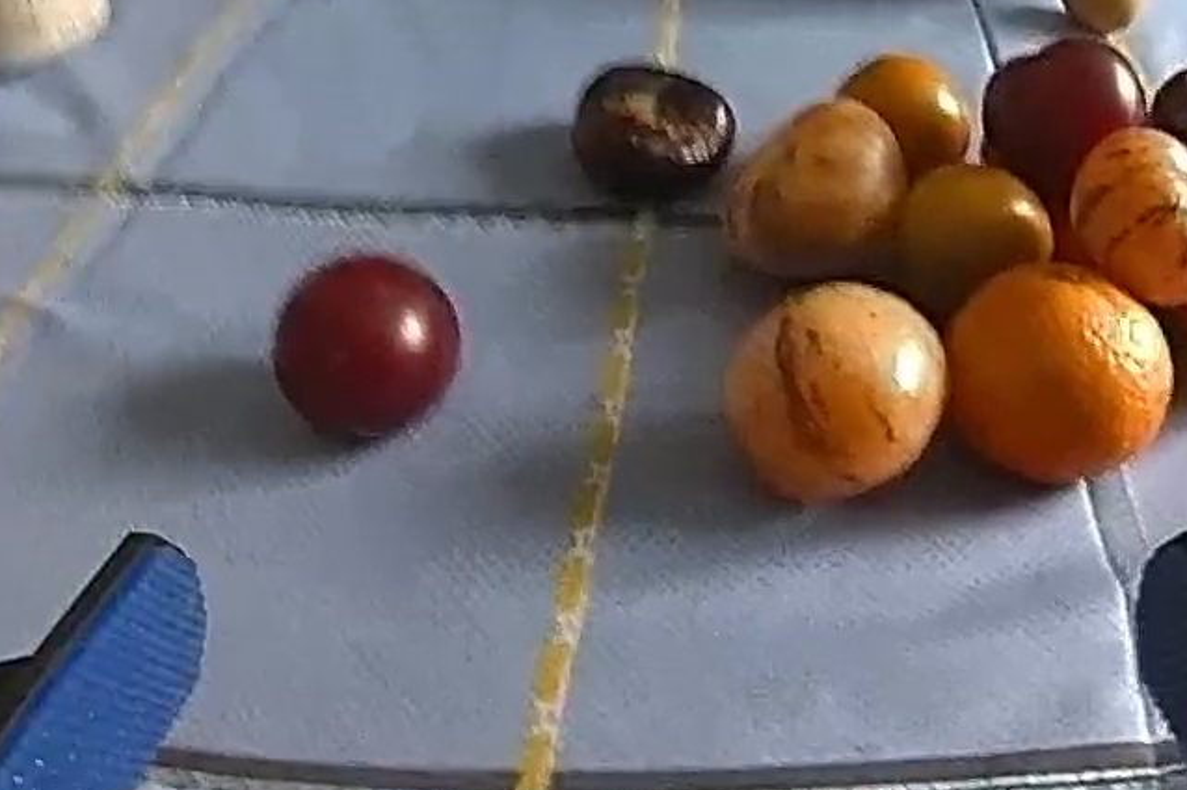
Question: Suppose the image is cut down the middle and the two halves trade places. Would the dark red plum then sit in the right-hand half?
Answer: Yes

Question: If the image were cropped to keep only x < width / 2, would the dark red plum be cut out?
Answer: No

